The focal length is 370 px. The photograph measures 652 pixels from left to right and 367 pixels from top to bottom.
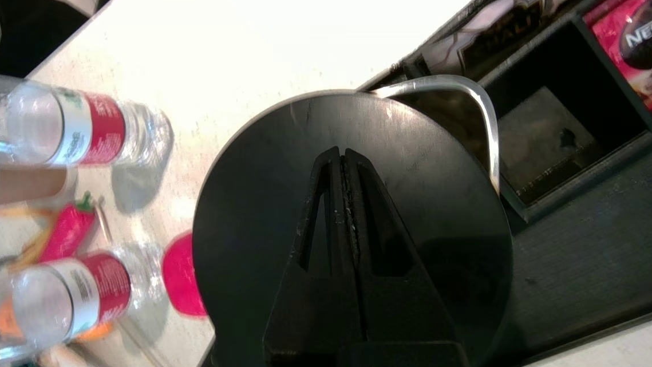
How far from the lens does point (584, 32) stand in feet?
0.661

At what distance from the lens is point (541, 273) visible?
0.296 metres

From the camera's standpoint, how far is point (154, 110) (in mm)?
361

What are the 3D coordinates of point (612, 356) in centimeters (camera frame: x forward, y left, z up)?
(29.5, -22.0, -13.4)

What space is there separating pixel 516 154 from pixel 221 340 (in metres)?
0.237

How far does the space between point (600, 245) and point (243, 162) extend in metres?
0.282

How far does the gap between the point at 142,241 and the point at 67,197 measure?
119 millimetres

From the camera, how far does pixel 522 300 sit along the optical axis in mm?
303

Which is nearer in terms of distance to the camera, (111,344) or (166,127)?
(166,127)

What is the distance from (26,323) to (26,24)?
0.474 meters

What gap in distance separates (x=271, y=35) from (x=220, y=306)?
0.270m

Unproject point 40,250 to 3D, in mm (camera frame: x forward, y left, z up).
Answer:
(410, 327, -77)

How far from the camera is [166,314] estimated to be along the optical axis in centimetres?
41.2

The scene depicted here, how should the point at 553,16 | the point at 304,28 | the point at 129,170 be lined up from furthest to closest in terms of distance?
the point at 129,170 → the point at 304,28 → the point at 553,16

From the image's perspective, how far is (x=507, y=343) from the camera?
0.310 metres

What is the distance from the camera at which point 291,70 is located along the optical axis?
13.23 inches

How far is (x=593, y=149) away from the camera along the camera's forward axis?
10.08 inches

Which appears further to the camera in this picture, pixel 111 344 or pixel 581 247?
pixel 111 344

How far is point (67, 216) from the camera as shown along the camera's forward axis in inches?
15.46

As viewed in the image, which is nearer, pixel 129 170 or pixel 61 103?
pixel 61 103

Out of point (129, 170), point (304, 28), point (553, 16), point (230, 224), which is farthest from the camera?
point (129, 170)

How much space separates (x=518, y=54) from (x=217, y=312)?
202 mm

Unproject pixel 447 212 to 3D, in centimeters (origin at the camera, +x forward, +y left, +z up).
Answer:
(12.2, -3.9, -0.9)
